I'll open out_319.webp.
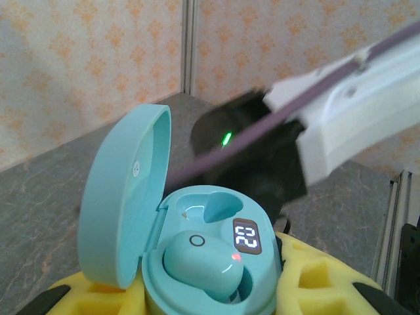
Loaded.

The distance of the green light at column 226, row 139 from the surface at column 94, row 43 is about 59.8 cm.
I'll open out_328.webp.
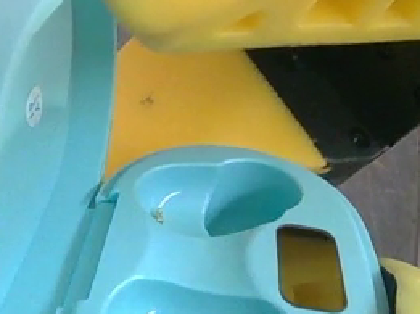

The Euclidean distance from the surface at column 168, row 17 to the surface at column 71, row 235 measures 3.1 cm.
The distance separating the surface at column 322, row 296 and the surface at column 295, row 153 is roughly 6.9 cm.
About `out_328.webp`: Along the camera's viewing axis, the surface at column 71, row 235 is 8.4 cm out.
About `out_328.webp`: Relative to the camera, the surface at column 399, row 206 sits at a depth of 64.3 cm.
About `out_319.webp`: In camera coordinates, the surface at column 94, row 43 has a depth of 62.1 cm.
